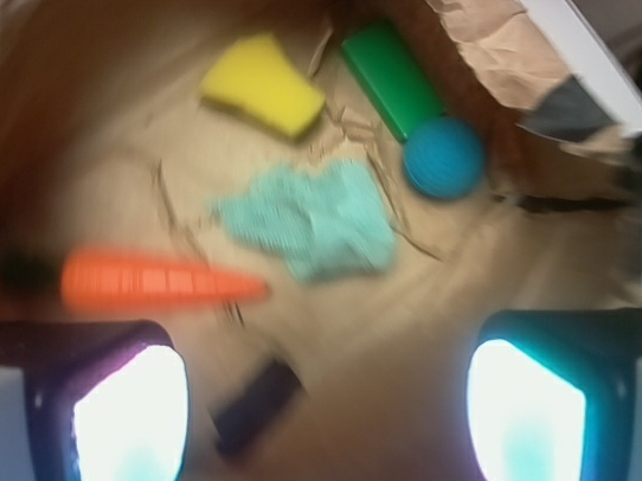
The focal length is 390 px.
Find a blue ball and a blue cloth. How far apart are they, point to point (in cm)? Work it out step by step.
Blue ball: pixel (444, 153), depth: about 18.6 cm
Blue cloth: pixel (326, 220), depth: about 17.8 cm
Gap across the image: about 6.5 cm
Depth gap = 18.6 - 17.8 = 0.8 cm
Straight-line distance = sqrt(gap across the image^2 + depth gap^2) = sqrt(6.5^2 + 0.8^2) = 6.5 cm
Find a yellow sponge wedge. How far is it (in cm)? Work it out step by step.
Position in the image: (255, 79)
Opposite edges: (224, 52), (303, 131)
Apparent size = sqrt((303 - 224)^2 + (131 - 52)^2) = 112 px
True size: about 5.5 cm
Depth = focal length * true size / apparent size = 390 * 5.5 / 112 = 19.2 cm
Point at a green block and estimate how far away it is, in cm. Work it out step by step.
Position in the image: (391, 78)
Opposite edges: (367, 95), (416, 64)
Apparent size = sqrt((416 - 367)^2 + (95 - 64)^2) = 58 px
True size: about 3.1 cm
Depth = focal length * true size / apparent size = 390 * 3.1 / 58 = 20.8 cm
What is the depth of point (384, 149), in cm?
21.7
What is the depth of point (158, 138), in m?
0.210
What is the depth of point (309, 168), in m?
0.212
